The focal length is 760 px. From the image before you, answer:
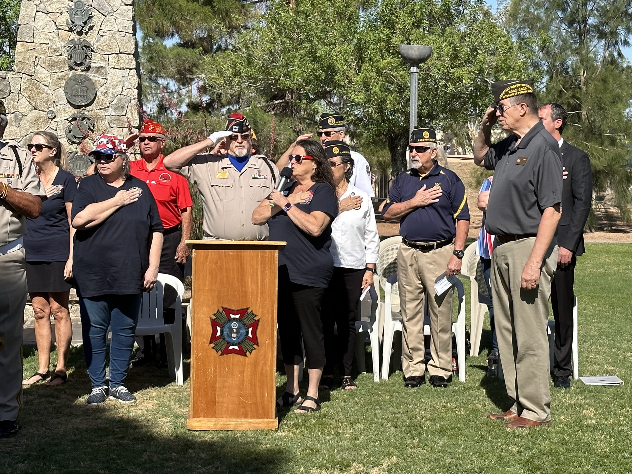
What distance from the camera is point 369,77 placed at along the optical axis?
785 inches

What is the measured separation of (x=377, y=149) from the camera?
96.3 feet

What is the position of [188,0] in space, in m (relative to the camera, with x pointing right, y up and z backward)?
(-4.46, 8.33, -26.59)

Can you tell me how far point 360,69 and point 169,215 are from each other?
15757mm

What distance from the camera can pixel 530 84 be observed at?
5148mm

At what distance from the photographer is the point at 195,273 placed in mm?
4816

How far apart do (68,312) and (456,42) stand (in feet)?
49.9

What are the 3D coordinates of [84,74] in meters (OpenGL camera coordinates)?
(-3.18, 2.24, -10.42)

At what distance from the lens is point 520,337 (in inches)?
197

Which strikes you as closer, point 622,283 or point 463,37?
point 622,283

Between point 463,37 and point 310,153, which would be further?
point 463,37

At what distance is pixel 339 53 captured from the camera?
68.5ft

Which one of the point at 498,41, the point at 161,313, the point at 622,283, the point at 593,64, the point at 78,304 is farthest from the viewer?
the point at 593,64

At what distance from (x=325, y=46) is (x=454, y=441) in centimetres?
1756

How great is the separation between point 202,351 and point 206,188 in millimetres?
1513

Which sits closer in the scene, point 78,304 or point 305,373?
point 305,373

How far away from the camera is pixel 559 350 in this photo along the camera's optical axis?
6191 millimetres

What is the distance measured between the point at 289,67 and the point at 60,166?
53.8 feet

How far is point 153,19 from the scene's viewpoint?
1021 inches

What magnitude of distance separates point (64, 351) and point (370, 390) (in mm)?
2569

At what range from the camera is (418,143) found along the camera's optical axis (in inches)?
243

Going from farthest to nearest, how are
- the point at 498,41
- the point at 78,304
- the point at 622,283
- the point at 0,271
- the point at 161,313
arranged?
1. the point at 498,41
2. the point at 622,283
3. the point at 78,304
4. the point at 161,313
5. the point at 0,271

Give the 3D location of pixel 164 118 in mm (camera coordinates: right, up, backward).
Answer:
(-4809, 3760, -23984)
